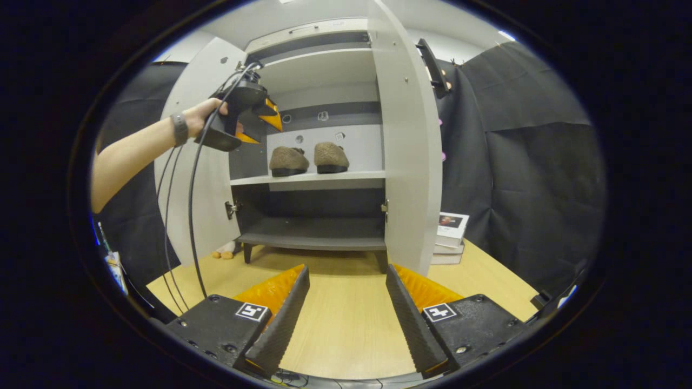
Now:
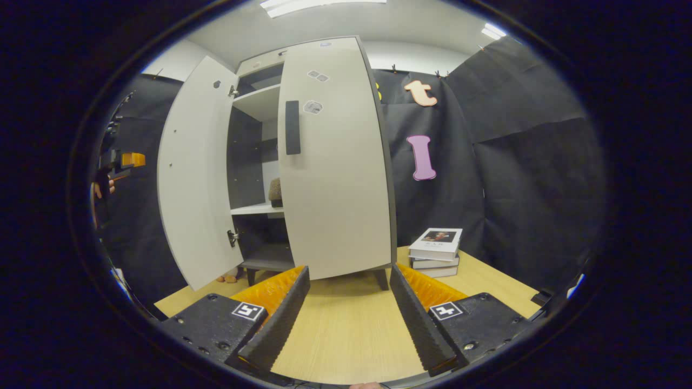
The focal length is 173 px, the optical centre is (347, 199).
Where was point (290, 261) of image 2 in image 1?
[290, 237]
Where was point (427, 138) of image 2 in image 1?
[439, 121]
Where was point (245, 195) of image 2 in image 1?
[246, 166]
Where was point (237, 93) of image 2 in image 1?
[244, 67]
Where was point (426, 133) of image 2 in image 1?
[438, 115]
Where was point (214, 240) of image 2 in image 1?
[211, 214]
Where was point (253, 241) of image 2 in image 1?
[252, 214]
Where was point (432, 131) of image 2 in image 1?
[444, 114]
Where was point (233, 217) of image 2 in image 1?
[233, 188]
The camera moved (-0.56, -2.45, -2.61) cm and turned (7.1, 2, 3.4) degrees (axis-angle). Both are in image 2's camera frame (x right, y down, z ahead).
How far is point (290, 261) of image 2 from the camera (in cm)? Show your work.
In image 1: (290, 237)
Lens distortion: too large to triangulate
Estimated depth ~ 47.8 cm
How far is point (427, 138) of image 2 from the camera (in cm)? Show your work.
In image 1: (439, 121)
Lens distortion: too large to triangulate
Estimated depth ~ 88.2 cm
